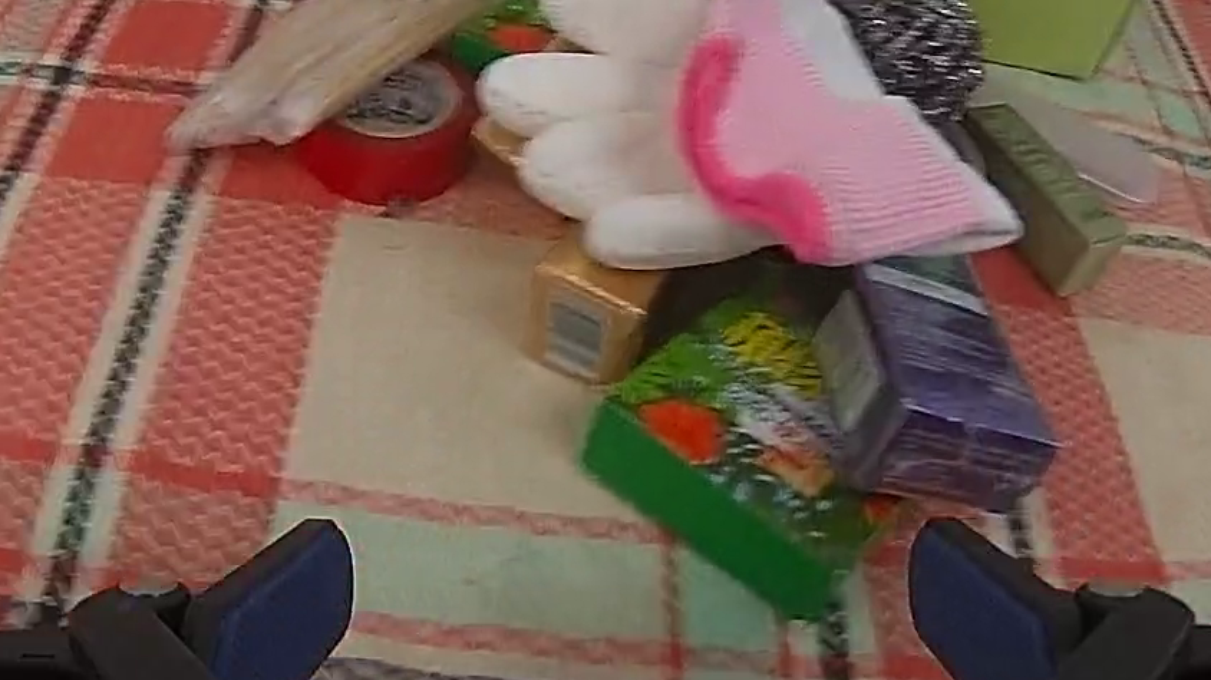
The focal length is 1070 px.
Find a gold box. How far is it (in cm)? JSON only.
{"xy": [594, 316], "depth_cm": 22.3}
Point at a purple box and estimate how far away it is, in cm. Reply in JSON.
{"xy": [931, 395], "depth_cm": 18.6}
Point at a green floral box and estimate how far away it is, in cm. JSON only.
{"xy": [731, 474], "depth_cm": 20.5}
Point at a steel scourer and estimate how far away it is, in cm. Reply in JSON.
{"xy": [910, 29], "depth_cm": 27.2}
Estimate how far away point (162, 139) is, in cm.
26.6
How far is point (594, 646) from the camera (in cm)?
19.4
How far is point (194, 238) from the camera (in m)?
0.246
